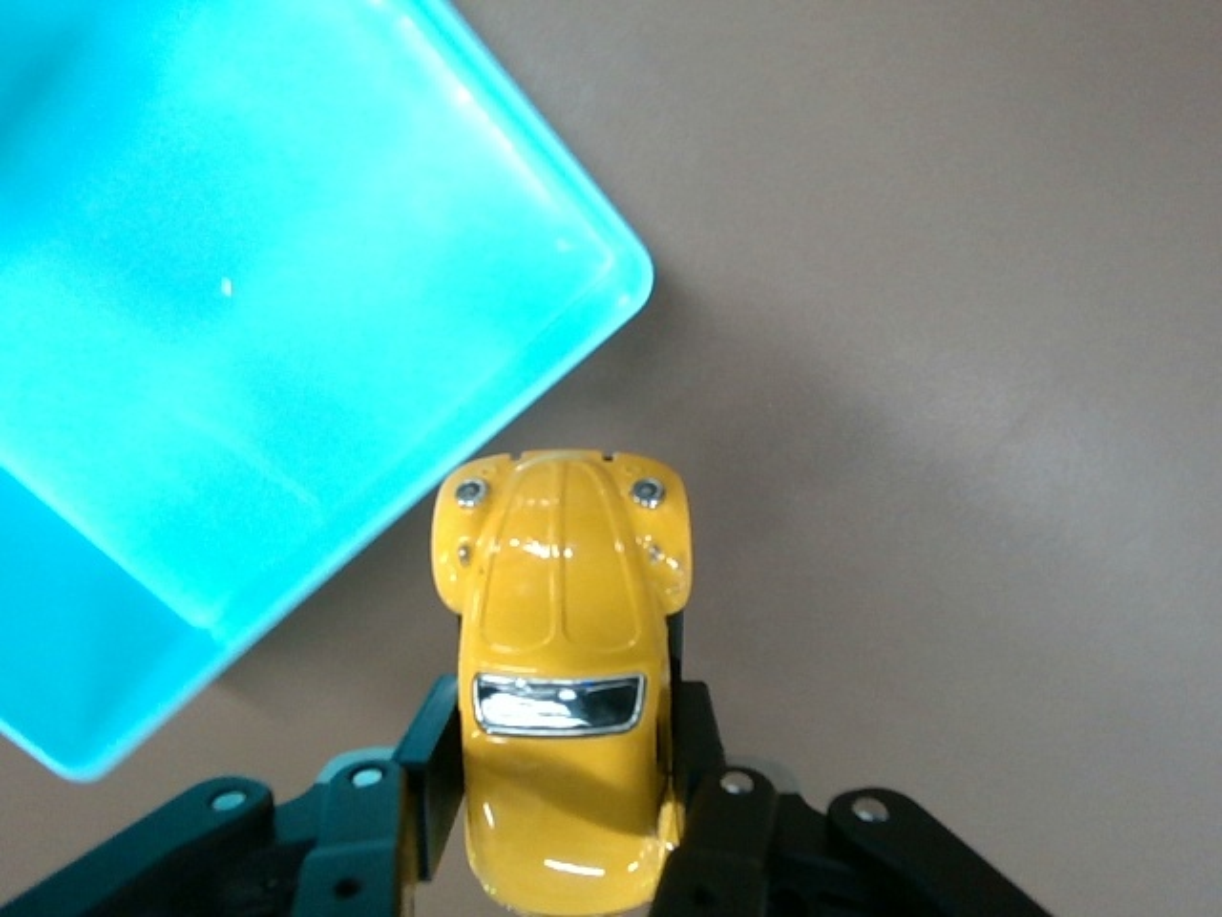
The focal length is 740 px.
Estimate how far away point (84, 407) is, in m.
0.36
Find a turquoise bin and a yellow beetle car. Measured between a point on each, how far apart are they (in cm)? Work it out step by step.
Turquoise bin: pixel (302, 249), depth ≈ 33.6 cm
Yellow beetle car: pixel (562, 549), depth ≈ 13.5 cm
Difference across the image ≈ 17.6 cm
Depth difference = 33.6 - 13.5 = 20.1 cm
Distance = sqrt(difference across the image^2 + depth difference^2) = sqrt(17.6^2 + 20.1^2) = 26.7 cm
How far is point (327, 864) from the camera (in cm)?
9.1
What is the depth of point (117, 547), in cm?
38.1
